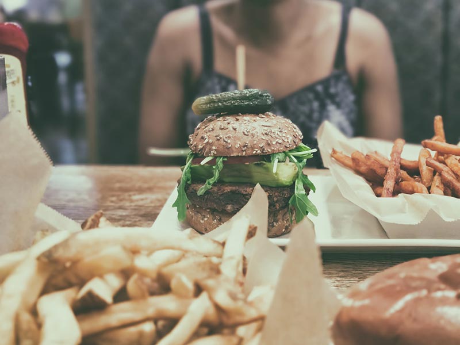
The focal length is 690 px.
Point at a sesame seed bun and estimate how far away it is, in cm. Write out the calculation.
Position in the image: (244, 135)
Opposite edges: (188, 138), (301, 133)
Size in pixels = sqrt((301 - 188)^2 + (138 - 133)^2) = 113 px
Actual size: about 10.3 cm
Distance = focal length * actual size / size in pixels = 690 * 10.3 / 113 = 62.9 cm
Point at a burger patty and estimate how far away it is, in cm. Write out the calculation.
Position in the image: (237, 196)
Opposite edges: (187, 196), (291, 196)
Size in pixels = 291 - 187 = 104 px
Actual size: about 9.4 cm
Distance = focal length * actual size / size in pixels = 690 * 9.4 / 104 = 62.4 cm
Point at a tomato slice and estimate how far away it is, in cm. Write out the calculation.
Position in the image: (231, 160)
Opposite edges: (191, 161), (263, 158)
Size in pixels = sqrt((263 - 191)^2 + (161 - 158)^2) = 72 px
Actual size: about 6.5 cm
Distance = focal length * actual size / size in pixels = 690 * 6.5 / 72 = 62.3 cm
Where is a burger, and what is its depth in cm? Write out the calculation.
Position in the image: (243, 163)
Opposite edges: (229, 92), (268, 236)
Size in pixels = sqrt((268 - 229)^2 + (236 - 92)^2) = 149 px
Actual size: about 13.7 cm
Distance = focal length * actual size / size in pixels = 690 * 13.7 / 149 = 63.4 cm
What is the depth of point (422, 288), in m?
0.422
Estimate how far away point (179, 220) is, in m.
0.658
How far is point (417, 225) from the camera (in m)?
0.602
